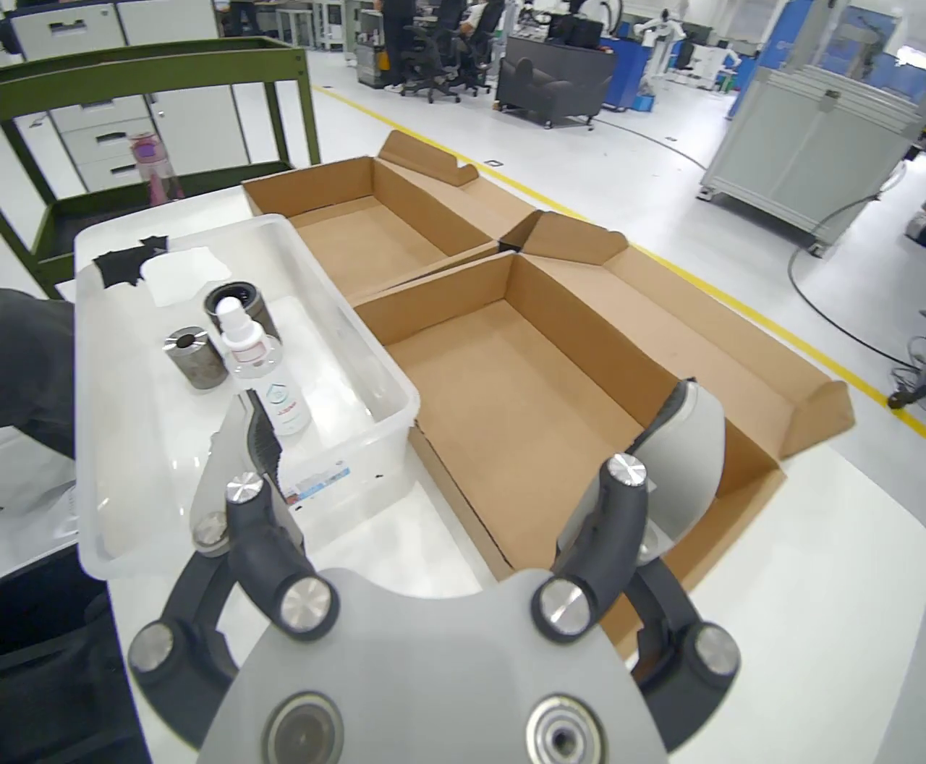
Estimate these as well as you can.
- How big is the grey metal cylinder at (191, 349) along its longest side?
A: 126 millimeters
B: 62 millimeters
- B
- What's the depth to the grey metal cylinder at (191, 349)?
A: 70 millimeters
B: 310 millimeters
C: 189 millimeters
D: 115 millimeters
- B
- Give me the depth of the white bottle.
A: 243 millimeters
B: 123 millimeters
- A
- Measure the straight-line distance from the white bottle at (255, 362) to the grey metal cylinder at (191, 349).
A: 121 millimeters
B: 508 millimeters
C: 248 millimeters
D: 59 millimeters
- A
